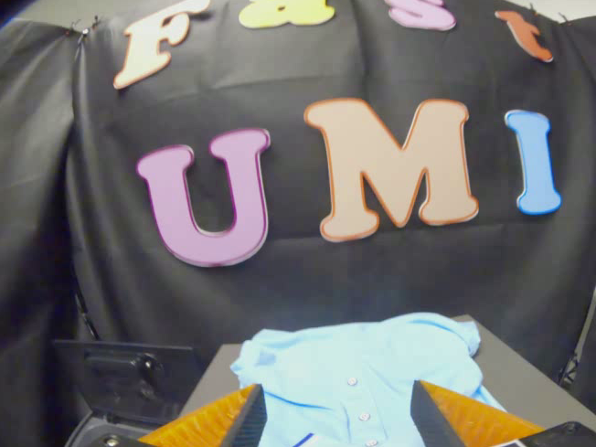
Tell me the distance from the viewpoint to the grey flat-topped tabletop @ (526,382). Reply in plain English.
17.8 centimeters, roughly.
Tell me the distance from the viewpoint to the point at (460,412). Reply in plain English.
I'd say 8.3 centimeters.
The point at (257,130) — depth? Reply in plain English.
The point at (257,130) sits about 54.2 centimeters away.
